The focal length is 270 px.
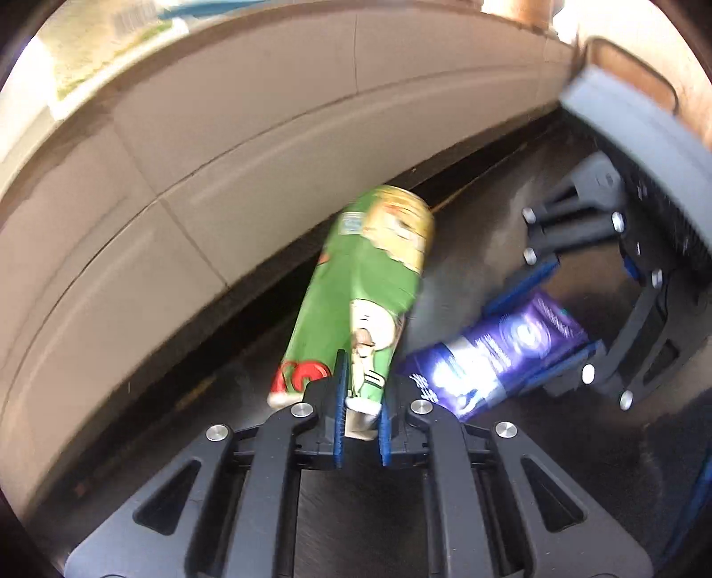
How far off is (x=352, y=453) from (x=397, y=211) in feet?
0.45

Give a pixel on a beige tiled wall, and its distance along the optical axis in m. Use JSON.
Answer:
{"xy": [266, 147], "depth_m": 0.112}

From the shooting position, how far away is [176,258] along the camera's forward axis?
115 mm

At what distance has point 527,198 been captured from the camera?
0.23 meters

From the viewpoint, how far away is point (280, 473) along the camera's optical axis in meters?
0.05

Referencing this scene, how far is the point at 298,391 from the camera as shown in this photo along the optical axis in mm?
106

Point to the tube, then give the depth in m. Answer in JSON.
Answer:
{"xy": [498, 355], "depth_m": 0.118}

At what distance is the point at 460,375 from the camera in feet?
0.39

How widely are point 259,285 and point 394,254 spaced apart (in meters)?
0.08

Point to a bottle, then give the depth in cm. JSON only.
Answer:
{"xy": [346, 285], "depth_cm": 12.0}

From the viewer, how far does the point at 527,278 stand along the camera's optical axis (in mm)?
128

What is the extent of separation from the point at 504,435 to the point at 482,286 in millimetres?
138

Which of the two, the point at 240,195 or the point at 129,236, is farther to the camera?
the point at 240,195

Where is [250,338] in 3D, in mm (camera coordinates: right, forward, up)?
(-70, 171, -33)

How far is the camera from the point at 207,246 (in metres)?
0.12

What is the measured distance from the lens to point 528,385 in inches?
4.53

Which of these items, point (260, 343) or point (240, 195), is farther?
point (260, 343)

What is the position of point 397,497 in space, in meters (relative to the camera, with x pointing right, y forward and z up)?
(0.023, 0.120, -0.118)

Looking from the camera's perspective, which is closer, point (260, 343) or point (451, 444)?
point (451, 444)

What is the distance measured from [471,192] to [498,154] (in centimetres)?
7.7
